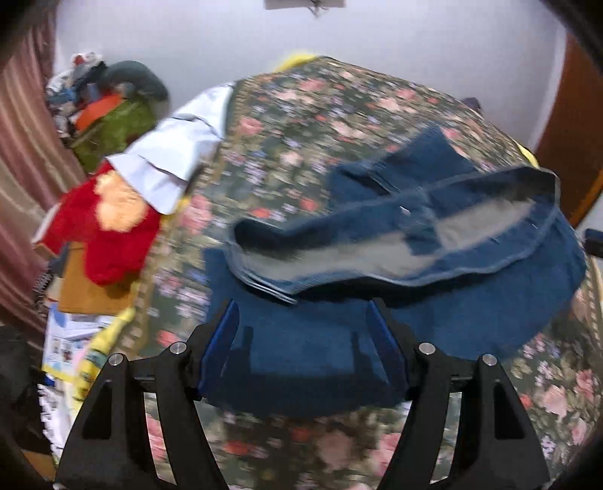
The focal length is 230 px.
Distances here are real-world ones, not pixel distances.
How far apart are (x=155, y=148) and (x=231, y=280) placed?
38.0 centimetres

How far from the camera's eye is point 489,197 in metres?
0.214

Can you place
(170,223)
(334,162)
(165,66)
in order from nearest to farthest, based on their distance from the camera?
(170,223) < (334,162) < (165,66)

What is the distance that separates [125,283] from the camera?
0.328 m

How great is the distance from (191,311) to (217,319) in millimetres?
136

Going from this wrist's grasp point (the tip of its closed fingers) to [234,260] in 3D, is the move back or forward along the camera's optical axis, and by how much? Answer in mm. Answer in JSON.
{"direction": "forward", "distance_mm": 49}

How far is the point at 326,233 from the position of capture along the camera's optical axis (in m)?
0.239

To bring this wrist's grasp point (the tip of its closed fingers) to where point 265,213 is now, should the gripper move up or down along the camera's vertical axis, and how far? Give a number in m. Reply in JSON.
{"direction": "up", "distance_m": 0.073}

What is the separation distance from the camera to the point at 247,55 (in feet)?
3.158

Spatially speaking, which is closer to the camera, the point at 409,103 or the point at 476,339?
the point at 476,339

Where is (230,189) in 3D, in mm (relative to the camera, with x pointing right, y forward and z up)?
(-97, 298, 72)

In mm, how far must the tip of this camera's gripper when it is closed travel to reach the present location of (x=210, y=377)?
71

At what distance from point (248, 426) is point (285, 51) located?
147.3 cm

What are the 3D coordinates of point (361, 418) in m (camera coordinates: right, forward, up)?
(0.061, 0.180, -0.180)

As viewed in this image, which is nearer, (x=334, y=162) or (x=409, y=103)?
(x=334, y=162)

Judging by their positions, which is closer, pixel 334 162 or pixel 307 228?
pixel 307 228

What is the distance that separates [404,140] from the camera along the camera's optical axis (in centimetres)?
30.3

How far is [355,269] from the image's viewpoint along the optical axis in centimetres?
22.8

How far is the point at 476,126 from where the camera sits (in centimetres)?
36.4

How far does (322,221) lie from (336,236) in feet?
0.083

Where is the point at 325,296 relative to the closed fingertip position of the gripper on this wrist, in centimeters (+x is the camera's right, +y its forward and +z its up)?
(2.0, 6.4, -1.1)

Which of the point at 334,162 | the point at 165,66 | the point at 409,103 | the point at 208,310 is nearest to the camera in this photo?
the point at 208,310

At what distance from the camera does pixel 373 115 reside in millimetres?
462

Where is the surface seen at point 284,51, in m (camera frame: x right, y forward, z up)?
(-0.098, 0.959, 1.067)

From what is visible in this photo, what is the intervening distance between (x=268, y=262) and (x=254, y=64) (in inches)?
52.36

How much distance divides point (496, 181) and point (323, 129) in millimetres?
328

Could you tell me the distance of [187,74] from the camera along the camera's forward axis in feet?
3.272
